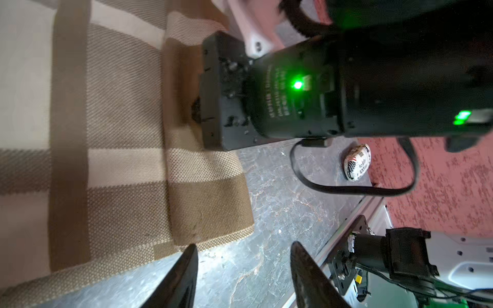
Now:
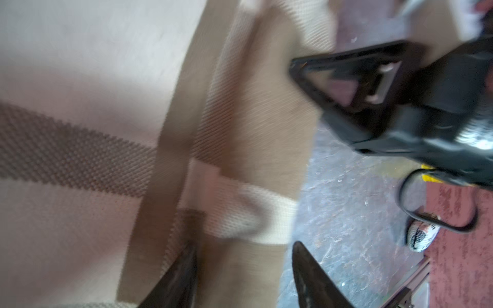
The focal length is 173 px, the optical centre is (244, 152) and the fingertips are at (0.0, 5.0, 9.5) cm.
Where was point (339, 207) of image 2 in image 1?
[250, 164]
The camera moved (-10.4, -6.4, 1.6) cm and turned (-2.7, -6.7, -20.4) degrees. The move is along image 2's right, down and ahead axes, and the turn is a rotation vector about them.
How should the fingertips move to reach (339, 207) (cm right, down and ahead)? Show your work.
In image 1: (250, 164)
Lens distortion: small
Corrected for the turn = (250, 164) rotated by (2.7, 6.7, 20.4) degrees = (267, 161)
Shift in x = 267 - 339 = -72 px
Pixels from centre = 267 - 244 = 23 px
Depth = (focal length · move right - pixels from centre · move ahead) / shift = (173 · (-10.4) - 23 · 1.6) / (-72) = (-1799.2 - 36.8) / (-72) = -1836 / (-72) = 25.5 cm
Right of the camera ≈ 14.0 cm
Down from the camera ≈ 7.7 cm
Offset = (right, down, depth) - fingertips = (14.0, 7.7, 25.5) - (0.0, 5.0, 9.5) = (14.0, 2.7, 16.0) cm
Between the fingers? no
